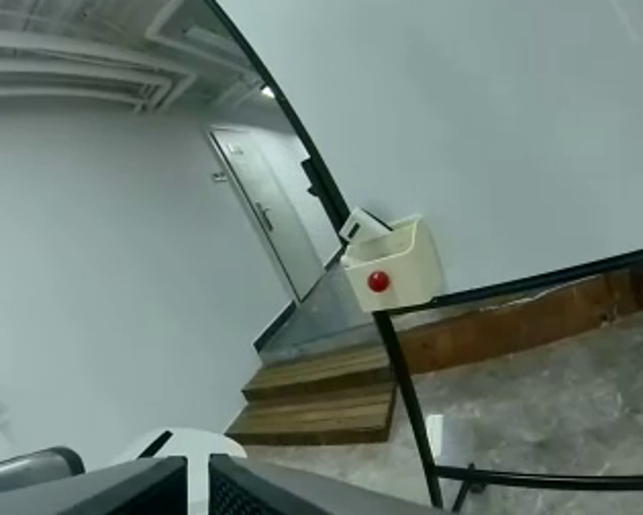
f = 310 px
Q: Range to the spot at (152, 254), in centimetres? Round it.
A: The spot at (152, 254) is at a depth of 183 cm.
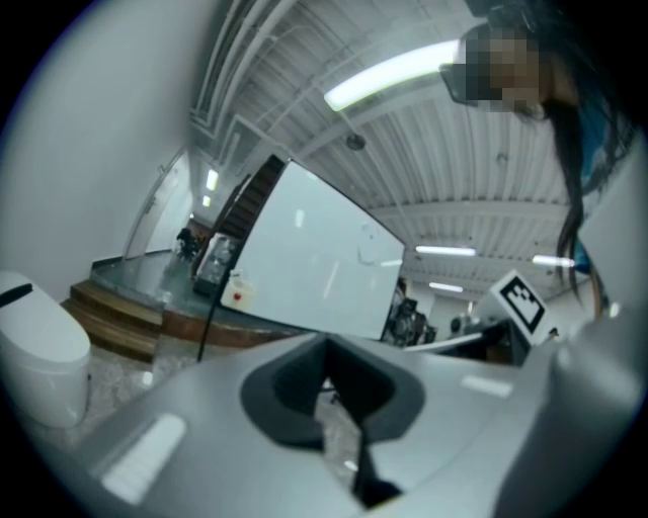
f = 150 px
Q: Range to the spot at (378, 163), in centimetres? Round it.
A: The spot at (378, 163) is at a depth of 195 cm.
